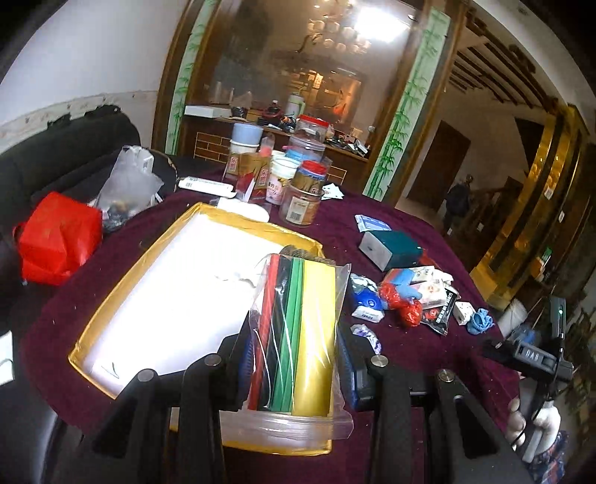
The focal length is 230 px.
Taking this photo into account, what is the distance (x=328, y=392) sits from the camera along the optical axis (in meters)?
0.087

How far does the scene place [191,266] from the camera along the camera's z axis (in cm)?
29.1

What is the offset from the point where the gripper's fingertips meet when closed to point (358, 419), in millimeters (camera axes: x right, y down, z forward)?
(71, 144, 68)

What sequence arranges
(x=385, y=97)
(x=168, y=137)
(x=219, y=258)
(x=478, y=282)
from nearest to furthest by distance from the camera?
1. (x=219, y=258)
2. (x=385, y=97)
3. (x=168, y=137)
4. (x=478, y=282)

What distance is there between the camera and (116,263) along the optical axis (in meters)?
0.256

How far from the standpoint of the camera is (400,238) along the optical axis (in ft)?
1.628

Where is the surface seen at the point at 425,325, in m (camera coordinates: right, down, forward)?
(0.241, 0.126, 0.358)

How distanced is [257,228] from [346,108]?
1.296 metres

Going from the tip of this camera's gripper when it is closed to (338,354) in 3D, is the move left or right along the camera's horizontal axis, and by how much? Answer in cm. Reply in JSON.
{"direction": "right", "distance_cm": 2.0}

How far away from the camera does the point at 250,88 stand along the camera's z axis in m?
1.205

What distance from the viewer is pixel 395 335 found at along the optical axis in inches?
12.60

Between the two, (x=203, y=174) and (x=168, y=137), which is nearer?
(x=203, y=174)

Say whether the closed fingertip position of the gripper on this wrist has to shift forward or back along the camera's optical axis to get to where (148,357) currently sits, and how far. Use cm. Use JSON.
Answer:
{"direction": "forward", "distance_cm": 4.9}

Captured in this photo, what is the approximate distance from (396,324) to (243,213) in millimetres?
367

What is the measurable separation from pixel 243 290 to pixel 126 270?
172mm

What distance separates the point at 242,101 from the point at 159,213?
1.312 metres

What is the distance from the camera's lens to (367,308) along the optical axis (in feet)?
1.038

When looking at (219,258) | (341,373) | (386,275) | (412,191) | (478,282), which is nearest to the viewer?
(341,373)

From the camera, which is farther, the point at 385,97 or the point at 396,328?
the point at 385,97

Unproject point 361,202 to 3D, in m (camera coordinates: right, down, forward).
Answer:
(0.235, -0.192, 0.765)

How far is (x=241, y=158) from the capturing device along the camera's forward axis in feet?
1.529

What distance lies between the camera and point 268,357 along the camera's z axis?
93 millimetres

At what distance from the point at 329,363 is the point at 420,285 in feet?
1.208

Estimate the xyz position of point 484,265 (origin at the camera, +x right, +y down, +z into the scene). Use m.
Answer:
(1.993, 0.086, 1.792)

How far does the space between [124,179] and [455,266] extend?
1.258m

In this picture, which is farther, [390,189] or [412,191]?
[412,191]

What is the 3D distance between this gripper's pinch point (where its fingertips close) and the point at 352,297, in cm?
21.9
